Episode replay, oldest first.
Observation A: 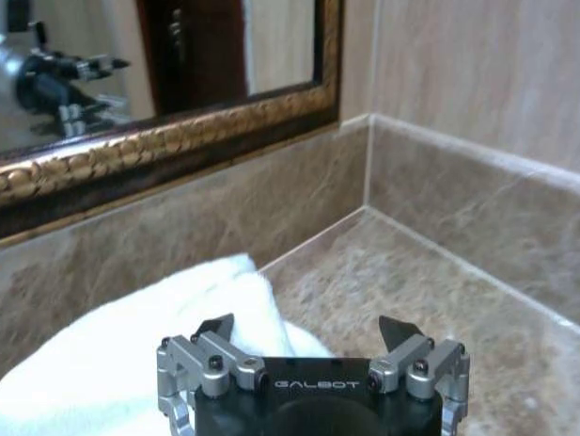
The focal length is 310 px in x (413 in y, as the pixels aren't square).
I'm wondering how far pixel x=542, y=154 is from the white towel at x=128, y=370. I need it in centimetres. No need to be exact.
43
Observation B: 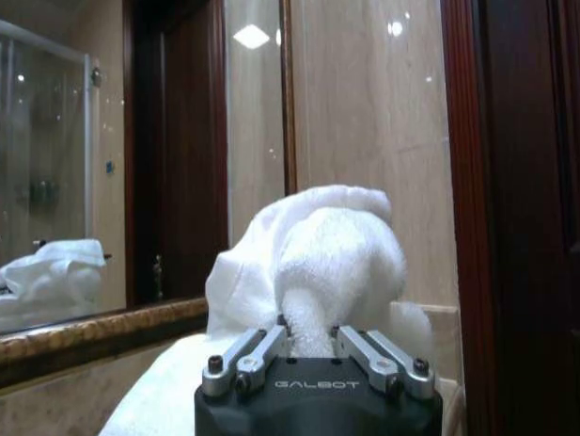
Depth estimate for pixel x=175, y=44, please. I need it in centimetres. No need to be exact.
156
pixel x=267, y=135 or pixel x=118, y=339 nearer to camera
pixel x=118, y=339
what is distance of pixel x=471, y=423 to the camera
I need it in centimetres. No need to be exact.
63
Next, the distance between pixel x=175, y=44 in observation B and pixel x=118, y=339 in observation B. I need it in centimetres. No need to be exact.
139
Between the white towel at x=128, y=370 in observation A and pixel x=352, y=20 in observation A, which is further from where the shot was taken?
pixel x=352, y=20 in observation A
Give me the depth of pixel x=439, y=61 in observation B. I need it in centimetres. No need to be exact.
73
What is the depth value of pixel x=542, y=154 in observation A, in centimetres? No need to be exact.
34
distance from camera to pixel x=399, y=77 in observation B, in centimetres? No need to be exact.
78
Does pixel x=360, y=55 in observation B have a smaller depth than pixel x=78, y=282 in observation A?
No
